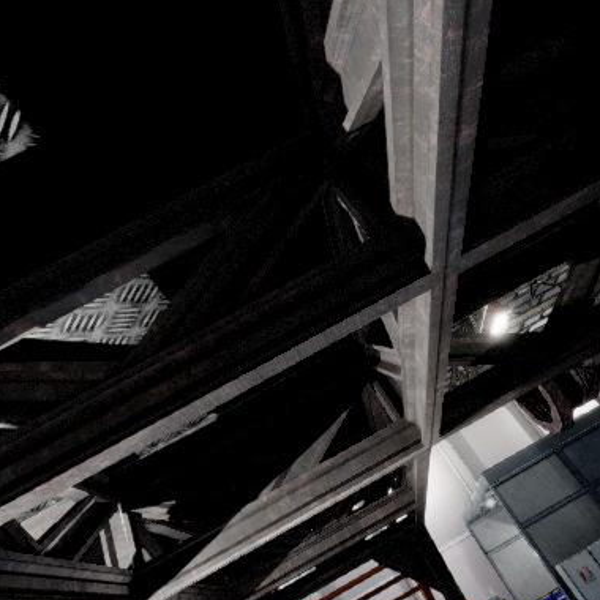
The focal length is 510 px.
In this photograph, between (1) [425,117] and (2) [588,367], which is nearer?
(1) [425,117]

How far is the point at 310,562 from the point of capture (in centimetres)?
495

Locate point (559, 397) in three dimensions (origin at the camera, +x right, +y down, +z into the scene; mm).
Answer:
(1578, 568, 3403)

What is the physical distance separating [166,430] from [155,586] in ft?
7.09

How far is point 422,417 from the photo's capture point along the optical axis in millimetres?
2825

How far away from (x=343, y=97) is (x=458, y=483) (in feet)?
80.0

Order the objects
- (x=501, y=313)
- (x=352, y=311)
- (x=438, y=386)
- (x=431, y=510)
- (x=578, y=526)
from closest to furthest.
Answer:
(x=352, y=311)
(x=438, y=386)
(x=578, y=526)
(x=501, y=313)
(x=431, y=510)

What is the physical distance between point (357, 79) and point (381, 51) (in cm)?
30

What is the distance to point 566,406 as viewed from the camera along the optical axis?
3417mm

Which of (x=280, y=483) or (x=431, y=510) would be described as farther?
(x=431, y=510)

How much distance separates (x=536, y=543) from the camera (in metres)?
13.7

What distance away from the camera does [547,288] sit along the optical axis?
68.0 feet

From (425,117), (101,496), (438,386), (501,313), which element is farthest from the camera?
(501,313)

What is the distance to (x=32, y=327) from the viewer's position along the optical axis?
5.84 ft

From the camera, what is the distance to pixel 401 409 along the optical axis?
11.2 ft

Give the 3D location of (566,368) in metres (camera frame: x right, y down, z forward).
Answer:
(1.62, 0.40, 3.39)

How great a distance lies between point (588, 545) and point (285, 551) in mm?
11404

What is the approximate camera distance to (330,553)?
4957 millimetres

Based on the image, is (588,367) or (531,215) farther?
(588,367)

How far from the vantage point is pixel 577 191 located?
1570 millimetres

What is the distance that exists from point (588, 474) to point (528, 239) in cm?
1274

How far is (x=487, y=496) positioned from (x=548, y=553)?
3.24 m

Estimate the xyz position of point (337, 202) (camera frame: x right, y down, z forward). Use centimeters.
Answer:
(15, -41, 209)
